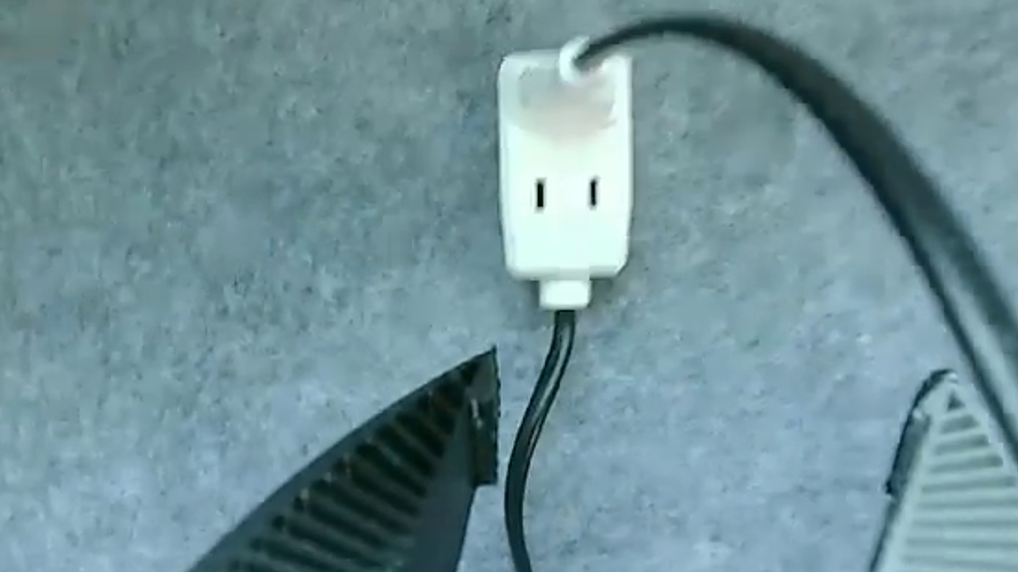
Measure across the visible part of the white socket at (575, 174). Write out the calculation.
True size ≈ 2.8 cm
Edges: (499, 174), (632, 174)
Apparent size = 632 - 499 = 133 px
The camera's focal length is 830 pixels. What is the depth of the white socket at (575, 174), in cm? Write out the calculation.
Distance = focal length * true size / apparent size = 830 * 2.8 / 133 = 17.5 cm
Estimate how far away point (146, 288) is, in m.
0.231
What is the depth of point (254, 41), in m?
0.218
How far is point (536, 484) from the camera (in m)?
0.210
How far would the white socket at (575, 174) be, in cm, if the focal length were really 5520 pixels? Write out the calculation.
Distance = focal length * true size / apparent size = 5520 * 2.8 / 133 = 116.2 cm
